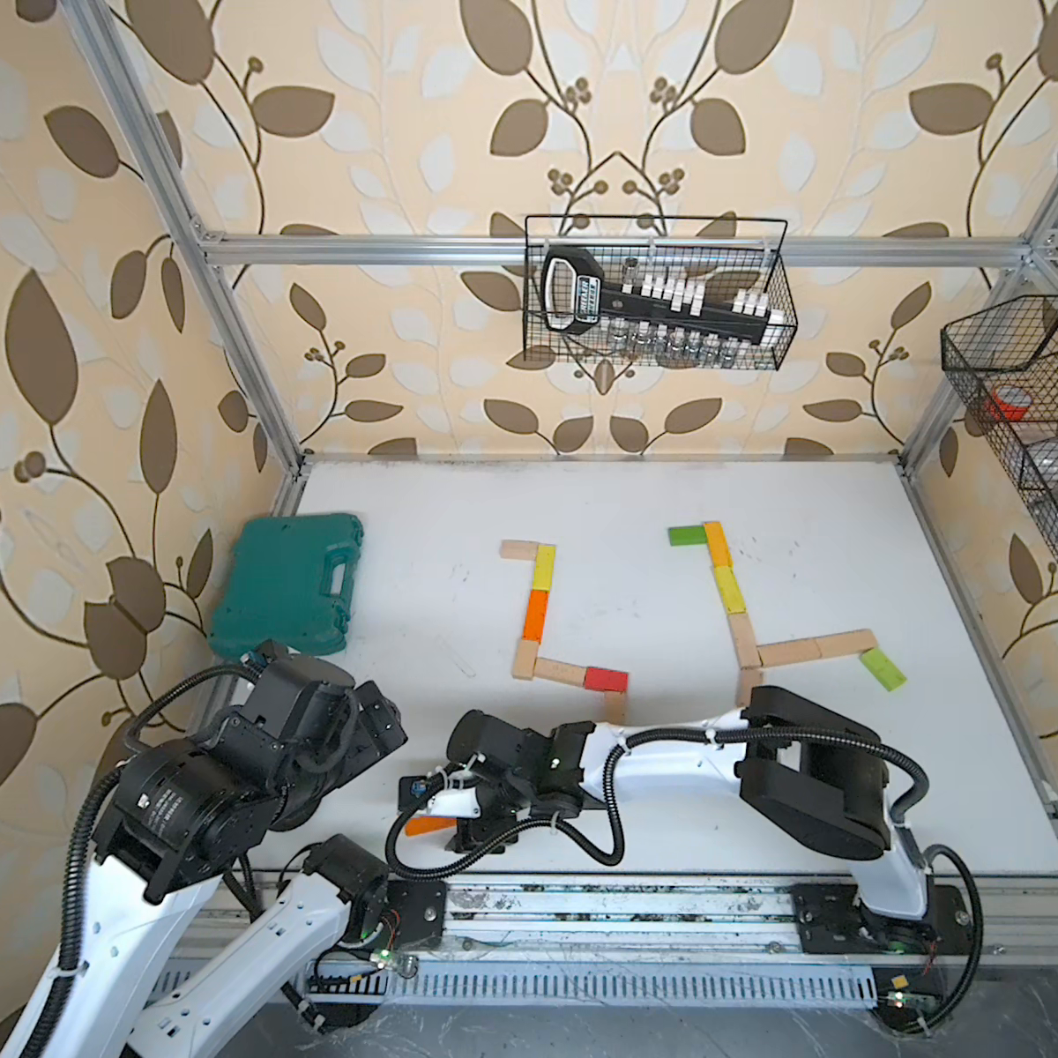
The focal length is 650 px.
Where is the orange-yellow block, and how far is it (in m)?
(716, 535), 1.101 m
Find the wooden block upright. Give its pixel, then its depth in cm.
(849, 643), 97.8 cm
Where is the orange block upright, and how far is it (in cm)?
(533, 624), 99.8 cm
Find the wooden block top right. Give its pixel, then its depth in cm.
(786, 651), 96.6 cm
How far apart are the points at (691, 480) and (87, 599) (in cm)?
93.4
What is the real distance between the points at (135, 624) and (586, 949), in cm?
68.1
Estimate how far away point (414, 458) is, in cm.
124.8
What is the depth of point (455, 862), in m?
0.59
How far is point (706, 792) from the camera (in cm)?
52.9
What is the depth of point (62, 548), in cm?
70.9
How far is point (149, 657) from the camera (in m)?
0.86
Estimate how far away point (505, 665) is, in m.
0.96
